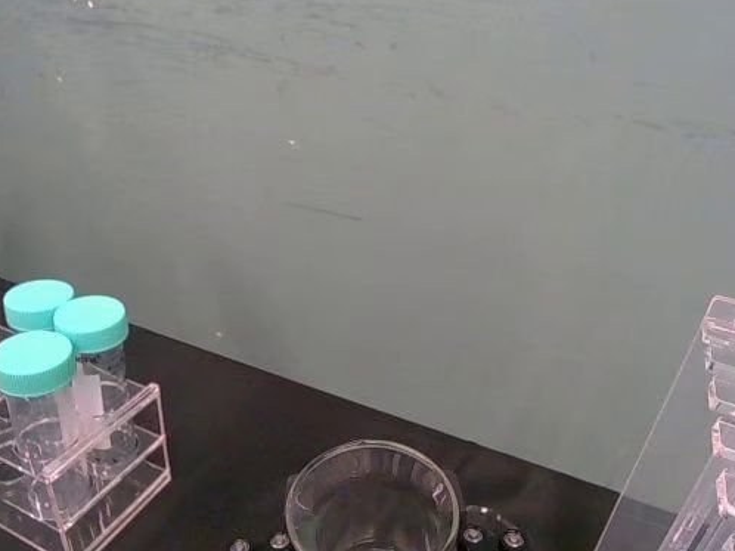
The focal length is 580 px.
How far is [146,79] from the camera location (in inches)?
31.93

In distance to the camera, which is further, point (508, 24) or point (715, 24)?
point (508, 24)

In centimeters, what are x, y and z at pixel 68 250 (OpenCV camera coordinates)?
(-55.1, -4.6, 105.0)

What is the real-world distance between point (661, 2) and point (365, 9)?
0.977 ft

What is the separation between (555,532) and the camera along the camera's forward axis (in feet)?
1.126

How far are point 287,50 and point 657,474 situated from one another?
62.6cm

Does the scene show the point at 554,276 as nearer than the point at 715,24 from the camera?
No

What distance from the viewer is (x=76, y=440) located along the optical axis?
0.281 metres

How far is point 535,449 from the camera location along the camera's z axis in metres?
0.858

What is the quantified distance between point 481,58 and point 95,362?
1.683 feet

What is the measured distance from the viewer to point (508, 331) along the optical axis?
2.541 feet

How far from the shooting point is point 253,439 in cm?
38.7

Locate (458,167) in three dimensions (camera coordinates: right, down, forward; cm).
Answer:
(10.7, -12.7, 69.8)

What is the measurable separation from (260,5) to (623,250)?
1.687 feet

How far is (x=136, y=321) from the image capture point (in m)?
1.068

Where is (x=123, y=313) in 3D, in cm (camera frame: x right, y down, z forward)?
(-12.3, 1.9, 28.8)

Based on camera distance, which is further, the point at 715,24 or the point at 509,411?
the point at 509,411

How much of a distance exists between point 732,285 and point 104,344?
24.89 inches

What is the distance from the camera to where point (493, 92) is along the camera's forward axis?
0.642 m

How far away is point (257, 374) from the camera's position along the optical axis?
44.4cm

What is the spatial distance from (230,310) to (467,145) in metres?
0.484

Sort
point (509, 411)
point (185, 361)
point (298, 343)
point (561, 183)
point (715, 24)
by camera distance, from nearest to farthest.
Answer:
1. point (185, 361)
2. point (715, 24)
3. point (561, 183)
4. point (509, 411)
5. point (298, 343)

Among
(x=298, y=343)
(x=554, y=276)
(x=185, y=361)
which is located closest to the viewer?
(x=185, y=361)
